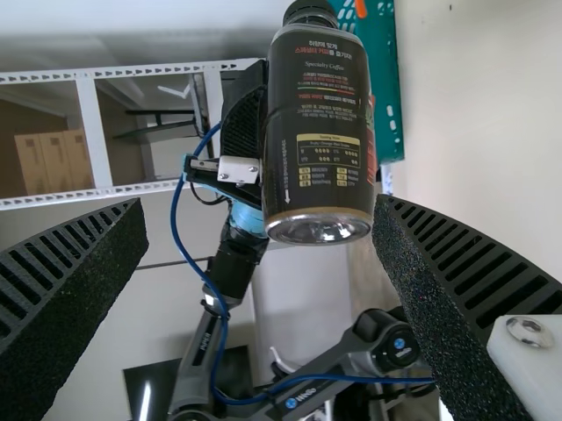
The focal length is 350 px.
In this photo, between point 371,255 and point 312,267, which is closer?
point 371,255

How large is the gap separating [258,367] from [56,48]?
2.510 m

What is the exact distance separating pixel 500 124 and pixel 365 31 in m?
0.287

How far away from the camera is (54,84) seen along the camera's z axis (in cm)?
120.2

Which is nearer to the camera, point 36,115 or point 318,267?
point 36,115

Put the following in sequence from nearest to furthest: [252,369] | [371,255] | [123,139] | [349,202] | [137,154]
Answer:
[349,202], [123,139], [137,154], [371,255], [252,369]

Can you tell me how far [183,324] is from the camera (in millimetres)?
2576

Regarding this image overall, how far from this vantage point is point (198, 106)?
1.160 m

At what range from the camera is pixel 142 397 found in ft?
7.092

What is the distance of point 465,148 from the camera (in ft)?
1.492

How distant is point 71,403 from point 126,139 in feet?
7.108

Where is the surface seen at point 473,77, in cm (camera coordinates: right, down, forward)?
(23.8, -16.5, 42.4)

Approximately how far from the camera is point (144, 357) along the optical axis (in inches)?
98.85

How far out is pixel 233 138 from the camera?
0.271m

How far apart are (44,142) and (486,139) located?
119.9 cm

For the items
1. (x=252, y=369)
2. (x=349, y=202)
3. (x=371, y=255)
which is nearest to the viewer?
(x=349, y=202)

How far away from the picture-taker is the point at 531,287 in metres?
0.068

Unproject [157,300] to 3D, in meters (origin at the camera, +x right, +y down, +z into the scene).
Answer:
(-0.911, 0.663, 2.524)

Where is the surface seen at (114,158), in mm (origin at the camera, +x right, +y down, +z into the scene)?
(-553, -172, 1135)

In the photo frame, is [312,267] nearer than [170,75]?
No

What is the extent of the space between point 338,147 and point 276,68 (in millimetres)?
62

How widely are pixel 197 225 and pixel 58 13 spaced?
179.9cm

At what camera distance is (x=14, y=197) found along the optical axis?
3.472ft
